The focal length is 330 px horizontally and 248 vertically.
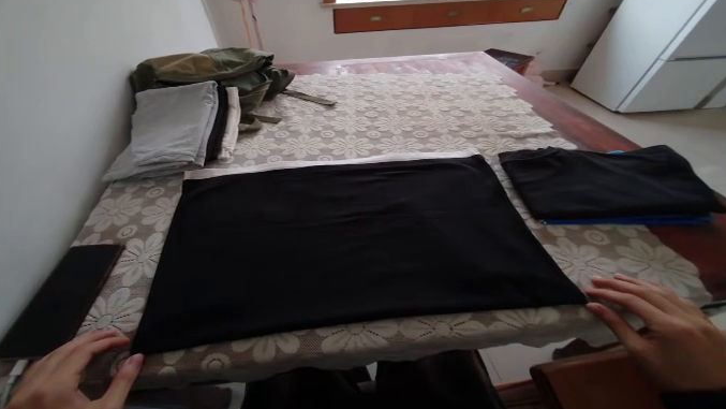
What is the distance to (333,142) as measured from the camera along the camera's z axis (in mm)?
671

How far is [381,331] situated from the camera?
434 mm

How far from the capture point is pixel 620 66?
6.698 ft

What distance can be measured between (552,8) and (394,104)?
220.0 cm

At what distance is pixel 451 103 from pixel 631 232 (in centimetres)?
48.0

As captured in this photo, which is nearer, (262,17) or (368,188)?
(368,188)

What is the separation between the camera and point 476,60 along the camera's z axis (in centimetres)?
101.0

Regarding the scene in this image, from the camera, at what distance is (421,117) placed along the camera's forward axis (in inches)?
29.28

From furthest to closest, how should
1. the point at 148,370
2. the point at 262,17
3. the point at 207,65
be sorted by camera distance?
1. the point at 262,17
2. the point at 207,65
3. the point at 148,370

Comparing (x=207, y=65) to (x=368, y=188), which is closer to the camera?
(x=368, y=188)

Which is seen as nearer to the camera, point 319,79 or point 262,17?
point 319,79

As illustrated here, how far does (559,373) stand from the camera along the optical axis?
2.316 feet

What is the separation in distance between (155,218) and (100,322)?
186mm

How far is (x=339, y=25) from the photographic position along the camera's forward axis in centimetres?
173.9

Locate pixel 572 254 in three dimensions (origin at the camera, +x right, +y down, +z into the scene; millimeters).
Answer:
(283, 82, 514)

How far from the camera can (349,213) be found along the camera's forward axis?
1.728 ft

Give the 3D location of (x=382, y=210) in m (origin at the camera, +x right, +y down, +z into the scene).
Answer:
(0.028, 0.007, 0.534)

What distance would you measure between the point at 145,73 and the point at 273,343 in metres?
0.786

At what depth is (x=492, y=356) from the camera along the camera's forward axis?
1274 millimetres

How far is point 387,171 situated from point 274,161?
22.3cm

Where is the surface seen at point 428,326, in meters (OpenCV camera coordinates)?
(0.072, 0.176, 0.442)

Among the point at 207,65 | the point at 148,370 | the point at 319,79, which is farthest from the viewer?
the point at 319,79

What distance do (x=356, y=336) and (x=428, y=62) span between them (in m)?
1.004
